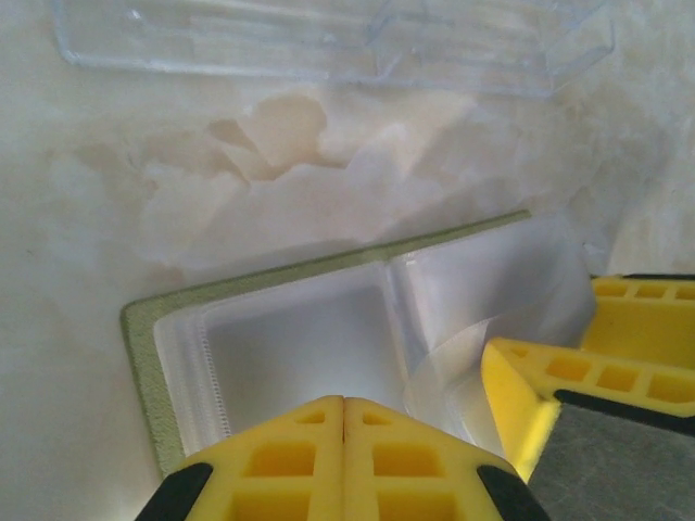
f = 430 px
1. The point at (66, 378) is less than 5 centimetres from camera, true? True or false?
False
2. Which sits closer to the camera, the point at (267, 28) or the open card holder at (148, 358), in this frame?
The open card holder at (148, 358)
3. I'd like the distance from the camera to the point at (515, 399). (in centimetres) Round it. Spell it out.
Twelve centimetres
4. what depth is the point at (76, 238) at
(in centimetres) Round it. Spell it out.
Eleven centimetres
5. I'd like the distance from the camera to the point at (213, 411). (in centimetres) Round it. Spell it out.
Twelve centimetres
